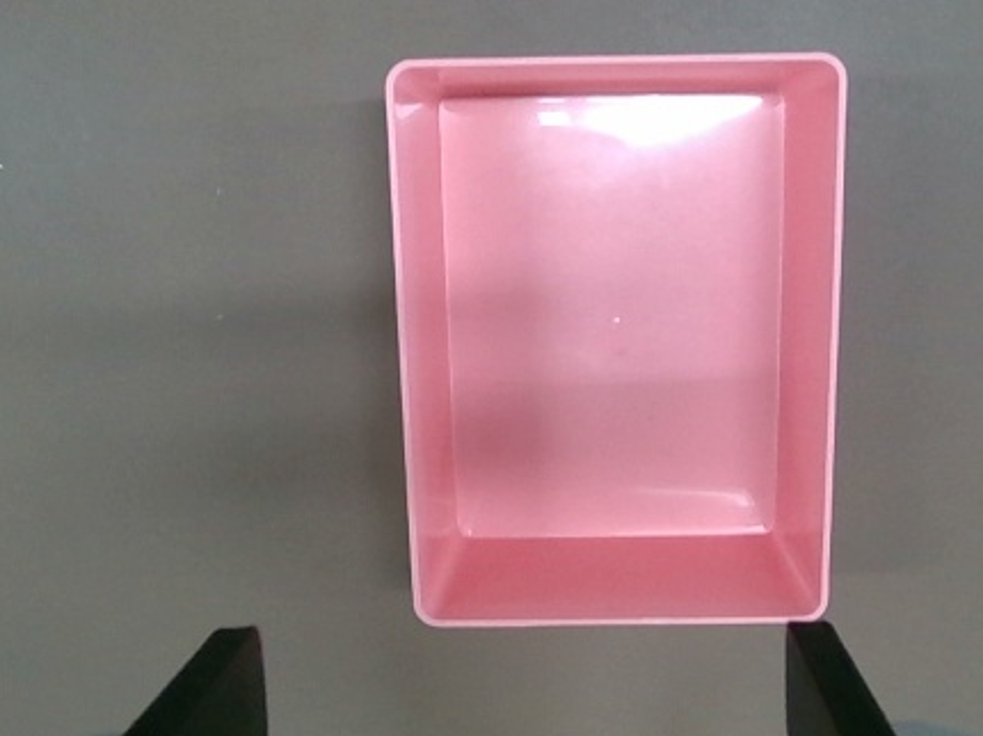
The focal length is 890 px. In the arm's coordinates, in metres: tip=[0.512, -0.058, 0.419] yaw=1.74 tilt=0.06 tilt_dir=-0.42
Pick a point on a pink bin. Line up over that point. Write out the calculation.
Pink bin: at (408, 339)
Where the gripper would land: (581, 301)
Offset right in the image ≈ -0.096 m
Offset up in the image ≈ -0.007 m
Image right, in the arm's axes = (cos(yaw), sin(yaw)) = (cos(1.74), sin(1.74)) = (-0.168, 0.986)
Image up, in the arm's axes = (-sin(yaw), cos(yaw)) = (-0.986, -0.168)
Move = offset right · image right + offset up · image up = -0.096 · (-0.168, 0.986) + (-0.007) · (-0.986, -0.168) = (0.023, -0.093) m
Target = tip + move = (0.512, -0.058) + (0.023, -0.093) = (0.535, -0.151) m
Distance to move = √(0.023² + (-0.093)²) = 0.096 m
Lined up before the move (within 0.02 m)? 0.096 ≥ 0.02, so no
